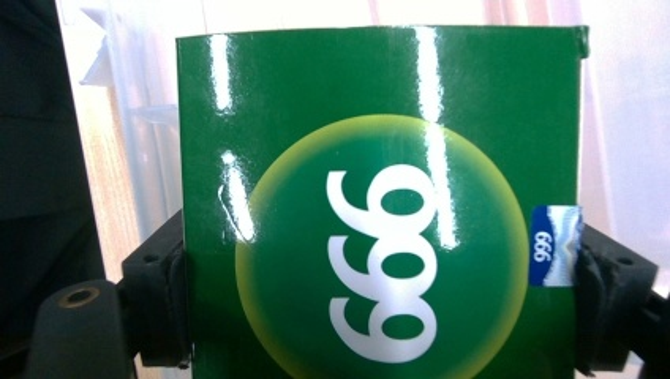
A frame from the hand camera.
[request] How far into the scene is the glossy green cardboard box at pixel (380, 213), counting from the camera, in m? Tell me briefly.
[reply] Maybe 0.064 m.
